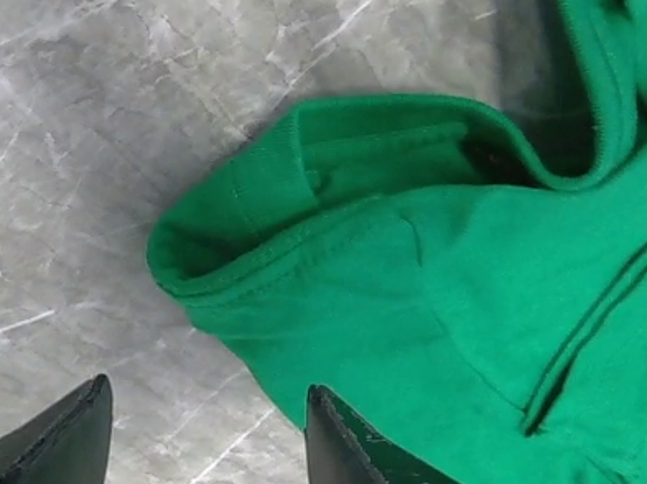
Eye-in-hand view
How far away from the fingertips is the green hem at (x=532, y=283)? Close to 11.8 centimeters.
